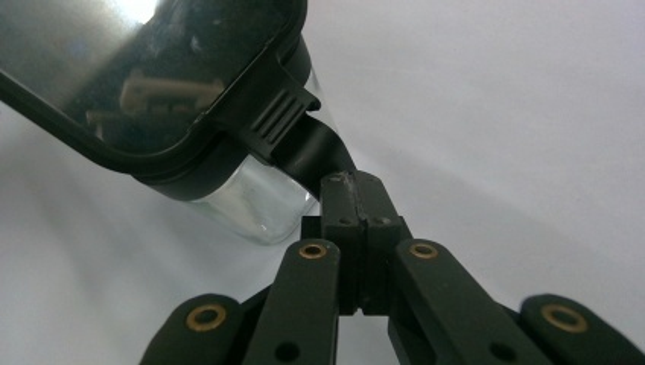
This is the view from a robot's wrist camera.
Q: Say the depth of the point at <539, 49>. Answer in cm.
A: I'd estimate 17.3 centimeters.
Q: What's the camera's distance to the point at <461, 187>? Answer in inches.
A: I'd estimate 6.0 inches.
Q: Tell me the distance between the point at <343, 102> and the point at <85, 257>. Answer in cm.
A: I get 18.1 centimeters.
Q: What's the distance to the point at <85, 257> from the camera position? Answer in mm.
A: The camera is 198 millimeters from the point at <85, 257>.
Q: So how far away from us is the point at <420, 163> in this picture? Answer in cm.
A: 16.4 centimeters or so.
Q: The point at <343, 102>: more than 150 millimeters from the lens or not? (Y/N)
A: Y
